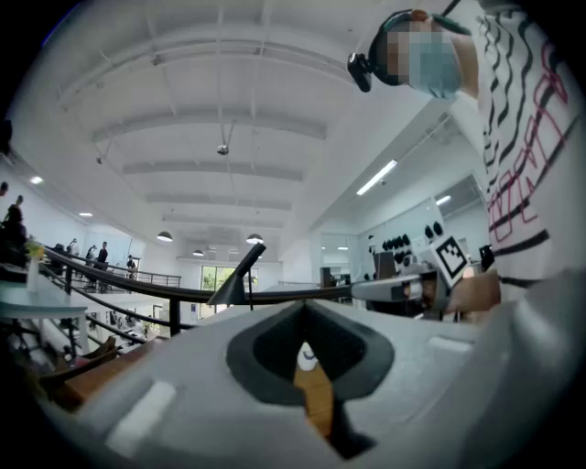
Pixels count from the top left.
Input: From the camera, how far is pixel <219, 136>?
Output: 2.43 m from the camera.
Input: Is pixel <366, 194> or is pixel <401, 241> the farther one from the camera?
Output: Looks like pixel <366, 194>.
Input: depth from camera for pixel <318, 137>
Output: It's roughly 2.50 m from the lens.
